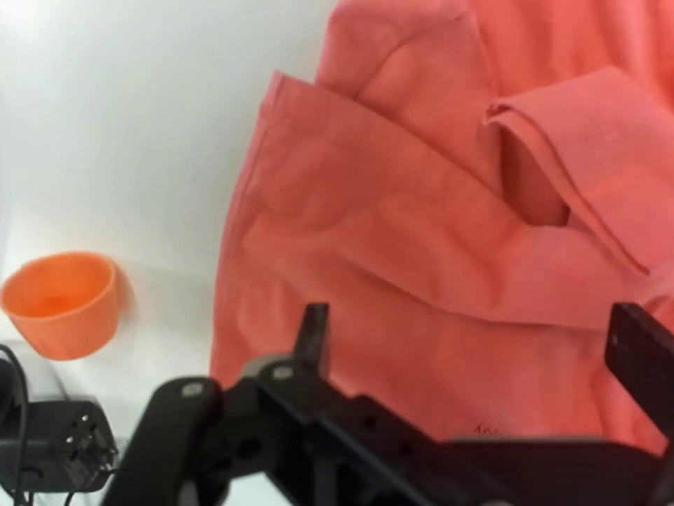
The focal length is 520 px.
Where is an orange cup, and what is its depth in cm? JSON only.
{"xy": [77, 327], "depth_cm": 28.3}
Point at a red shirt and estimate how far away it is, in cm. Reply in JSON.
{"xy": [393, 254], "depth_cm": 23.7}
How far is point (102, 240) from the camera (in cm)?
31.2
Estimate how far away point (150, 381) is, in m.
0.354
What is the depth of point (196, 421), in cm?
9.8
